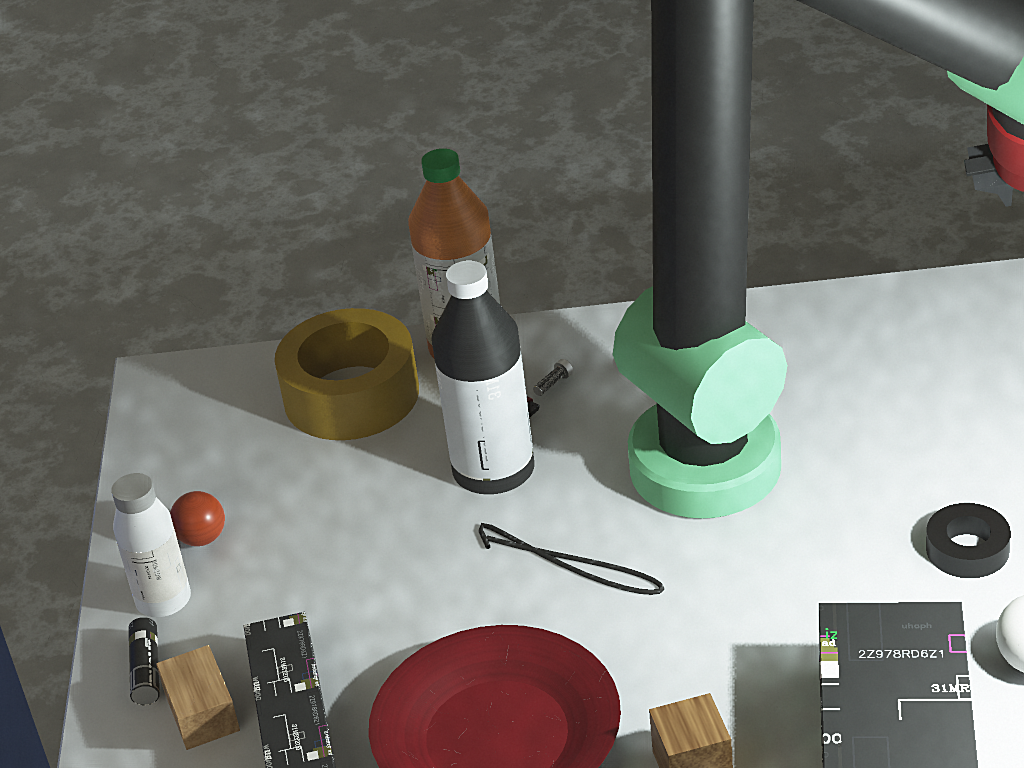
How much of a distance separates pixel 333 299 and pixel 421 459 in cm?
148.2

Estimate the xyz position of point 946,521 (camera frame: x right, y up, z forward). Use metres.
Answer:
(0.321, -0.101, 1.628)

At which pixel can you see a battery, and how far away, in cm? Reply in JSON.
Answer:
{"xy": [143, 661], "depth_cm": 159.6}

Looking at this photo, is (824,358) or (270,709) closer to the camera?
(270,709)

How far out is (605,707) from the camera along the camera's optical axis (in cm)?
152.2

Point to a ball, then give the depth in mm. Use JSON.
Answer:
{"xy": [197, 518], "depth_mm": 1688}

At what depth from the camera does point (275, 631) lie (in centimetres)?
158.0

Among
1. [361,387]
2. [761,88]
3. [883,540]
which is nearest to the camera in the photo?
[883,540]

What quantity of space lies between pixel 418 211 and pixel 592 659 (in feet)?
1.392

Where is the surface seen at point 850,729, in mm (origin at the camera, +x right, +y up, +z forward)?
(219, -223, 1423)

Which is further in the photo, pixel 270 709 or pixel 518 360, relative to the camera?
pixel 518 360

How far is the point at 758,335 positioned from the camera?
161.1cm

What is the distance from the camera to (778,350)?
162.5 cm

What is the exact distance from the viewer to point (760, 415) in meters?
1.651

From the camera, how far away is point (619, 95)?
357.7 centimetres

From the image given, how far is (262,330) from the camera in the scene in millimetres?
3187

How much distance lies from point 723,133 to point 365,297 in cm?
176.2

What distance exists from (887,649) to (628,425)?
1.214 feet

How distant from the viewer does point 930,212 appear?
3247mm
